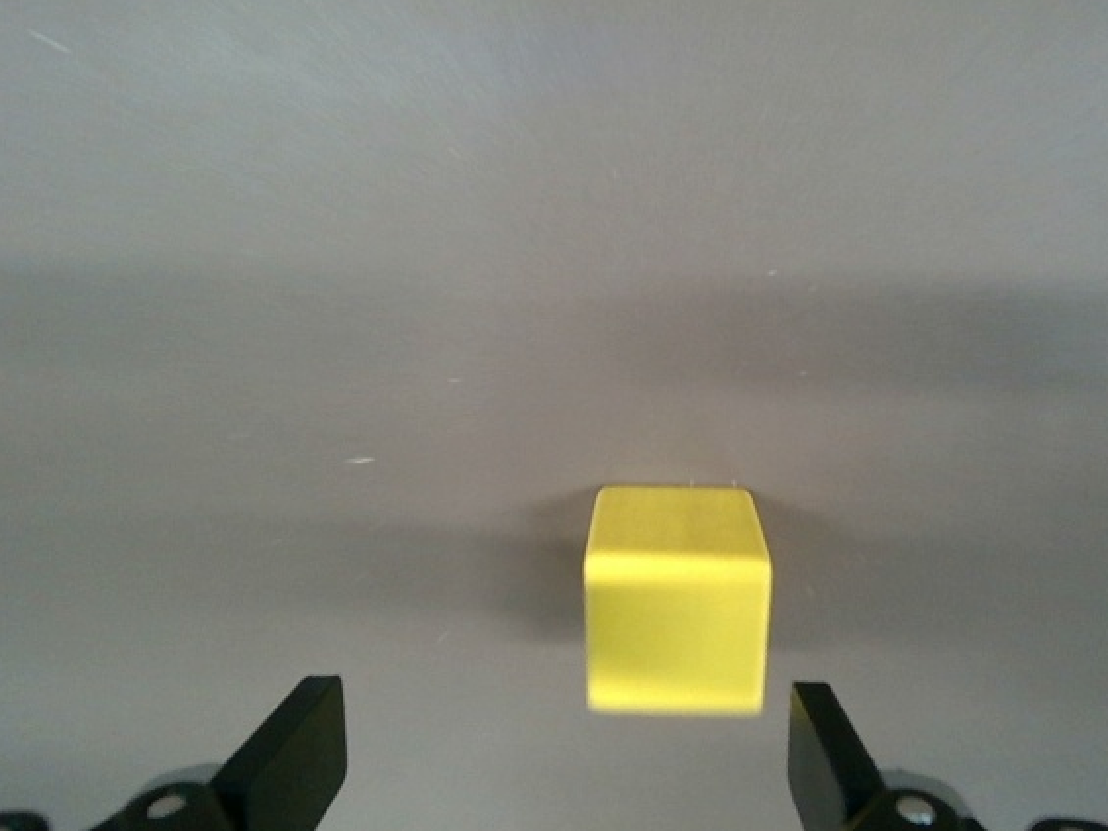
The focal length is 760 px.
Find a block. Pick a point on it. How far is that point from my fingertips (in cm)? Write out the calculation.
Where the fingertips would meet: at (574, 700), depth ≈ 16.4 cm
Block: at (675, 600), depth ≈ 19.7 cm
Ahead = object depth - fingertip depth = 19.7 - 16.4 = 3.3 cm
Right of the fingertips ≈ 2.4 cm
Down from the fingertips ≈ -1.4 cm
Distance = √(ahead² + right² + down²) = √(3.3² + 2.4² + (-1.4)²) = 4.3 cm
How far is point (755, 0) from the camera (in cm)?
19.8
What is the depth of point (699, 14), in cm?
19.9
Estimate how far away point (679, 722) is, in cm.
26.9
